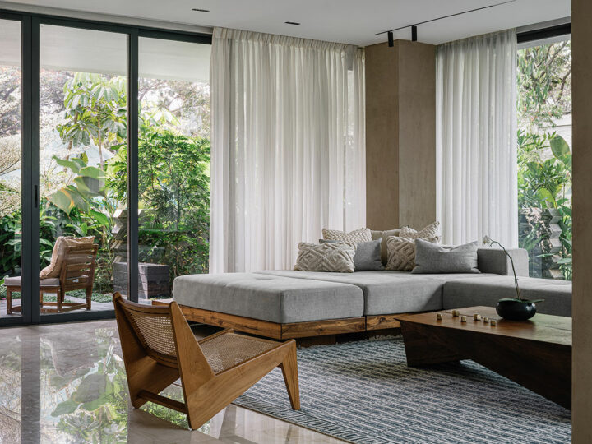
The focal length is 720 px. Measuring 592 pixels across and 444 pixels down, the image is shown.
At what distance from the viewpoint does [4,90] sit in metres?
6.03

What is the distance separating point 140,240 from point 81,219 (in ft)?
1.91

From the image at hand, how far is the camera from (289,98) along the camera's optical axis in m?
7.31

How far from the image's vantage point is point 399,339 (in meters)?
5.37

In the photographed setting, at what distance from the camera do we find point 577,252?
2331mm

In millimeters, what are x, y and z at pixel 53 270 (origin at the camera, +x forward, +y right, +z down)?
(6237, -2102, 416)

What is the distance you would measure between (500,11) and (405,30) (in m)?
0.96

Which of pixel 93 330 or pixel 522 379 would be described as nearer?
pixel 522 379

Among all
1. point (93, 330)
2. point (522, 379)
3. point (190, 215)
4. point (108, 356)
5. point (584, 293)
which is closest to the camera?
point (584, 293)

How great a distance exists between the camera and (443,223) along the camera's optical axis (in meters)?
7.58

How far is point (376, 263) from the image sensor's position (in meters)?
6.48

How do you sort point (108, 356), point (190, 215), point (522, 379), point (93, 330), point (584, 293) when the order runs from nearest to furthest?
point (584, 293) < point (522, 379) < point (108, 356) < point (93, 330) < point (190, 215)

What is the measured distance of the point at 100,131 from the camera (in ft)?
21.2

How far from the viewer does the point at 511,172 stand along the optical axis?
22.7 ft

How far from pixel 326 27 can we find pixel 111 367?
3.93m

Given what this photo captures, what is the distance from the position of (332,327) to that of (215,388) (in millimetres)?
2020

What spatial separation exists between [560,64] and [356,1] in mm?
2324

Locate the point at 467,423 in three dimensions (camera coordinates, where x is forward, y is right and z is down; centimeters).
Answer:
(316, 75, 88)

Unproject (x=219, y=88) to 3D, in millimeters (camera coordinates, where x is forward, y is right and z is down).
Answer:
(6893, -733, -1274)

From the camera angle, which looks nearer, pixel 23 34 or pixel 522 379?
pixel 522 379

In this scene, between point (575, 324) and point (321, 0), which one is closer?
point (575, 324)

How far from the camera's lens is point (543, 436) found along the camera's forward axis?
299 centimetres

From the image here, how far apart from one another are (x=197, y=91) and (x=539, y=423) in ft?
15.7
